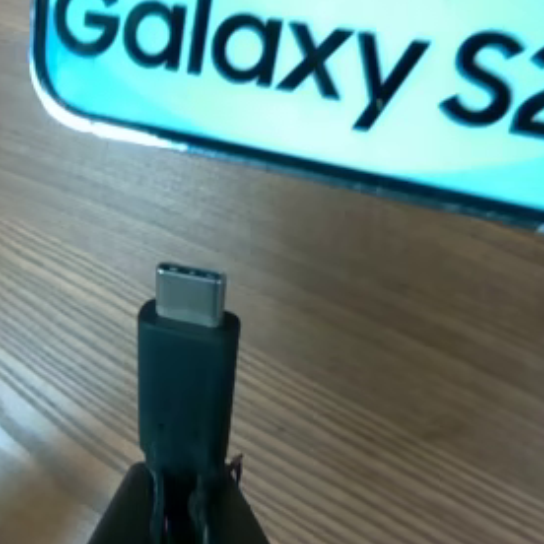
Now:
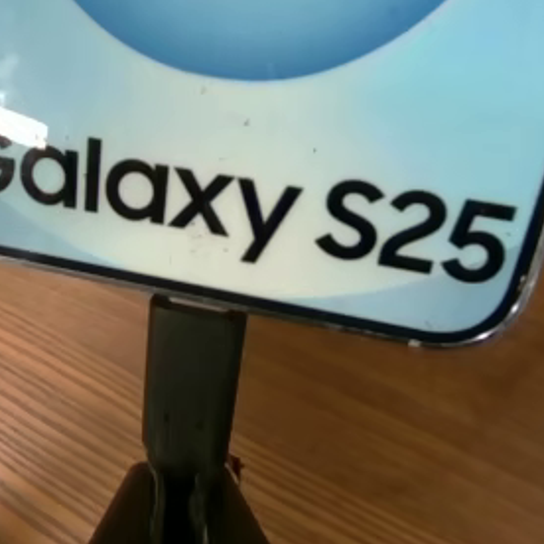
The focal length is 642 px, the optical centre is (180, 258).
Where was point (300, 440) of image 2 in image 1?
[361, 380]
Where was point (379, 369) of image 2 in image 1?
[442, 311]
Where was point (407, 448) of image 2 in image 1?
[468, 389]
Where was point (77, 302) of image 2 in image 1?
[144, 245]
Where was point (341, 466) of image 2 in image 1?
[402, 405]
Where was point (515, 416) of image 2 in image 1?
out of view
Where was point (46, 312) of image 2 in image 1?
[114, 255]
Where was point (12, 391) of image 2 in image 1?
[81, 330]
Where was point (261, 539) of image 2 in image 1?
on the gripper
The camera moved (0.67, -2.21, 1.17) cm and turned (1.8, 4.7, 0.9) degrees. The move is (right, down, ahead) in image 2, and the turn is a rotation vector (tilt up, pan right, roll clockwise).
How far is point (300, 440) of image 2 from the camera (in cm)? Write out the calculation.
In image 1: (361, 380)
Lens distortion: small
With the camera's turn undone = (361, 380) rotated by (-1.8, -4.7, -0.9) degrees = (308, 396)
Parallax in y = 396 - 440 = -44 px
Pixels from centre = 396 - 258 = 138 px
Depth = (focal length * move down - pixels from centre * move ahead) / parallax = (642 * (-2.21) - 138 * 1.17) / (-44) = (-1418.82 - 161.46) / (-44) = -1580.28 / (-44) = 35.9 cm
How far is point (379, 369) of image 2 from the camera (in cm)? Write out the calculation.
In image 1: (442, 311)
Lens distortion: small
With the camera's turn undone = (442, 311) rotated by (-1.8, -4.7, -0.9) degrees = (384, 326)
Parallax in y = 326 - 369 = -43 px
Pixels from centre = 326 - 258 = 68 px
Depth = (focal length * move down - pixels from centre * move ahead) / parallax = (642 * (-2.21) - 68 * 1.17) / (-43) = (-1418.82 - 79.56) / (-43) = -1498.38 / (-43) = 34.8 cm
